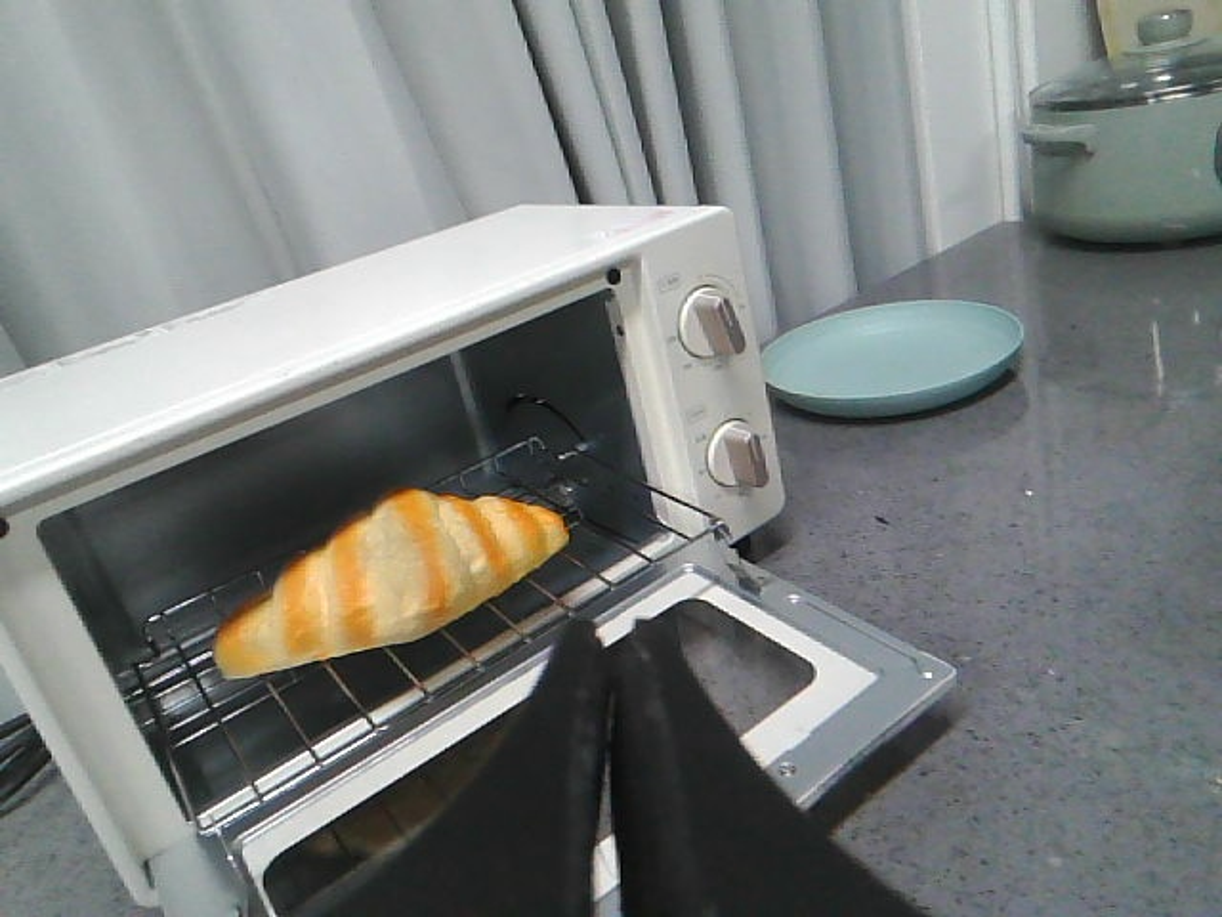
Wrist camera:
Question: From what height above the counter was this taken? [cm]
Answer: 29.6 cm

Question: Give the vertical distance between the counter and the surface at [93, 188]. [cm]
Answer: 28.2 cm

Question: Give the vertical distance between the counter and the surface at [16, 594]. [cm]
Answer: 17.4 cm

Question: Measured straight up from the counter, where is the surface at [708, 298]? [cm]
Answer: 17.0 cm

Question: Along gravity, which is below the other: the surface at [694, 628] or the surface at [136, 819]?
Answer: the surface at [694, 628]

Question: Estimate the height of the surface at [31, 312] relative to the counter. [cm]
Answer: 22.5 cm

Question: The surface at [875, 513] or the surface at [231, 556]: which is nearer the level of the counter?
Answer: the surface at [875, 513]

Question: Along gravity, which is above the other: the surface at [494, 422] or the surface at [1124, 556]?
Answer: the surface at [494, 422]

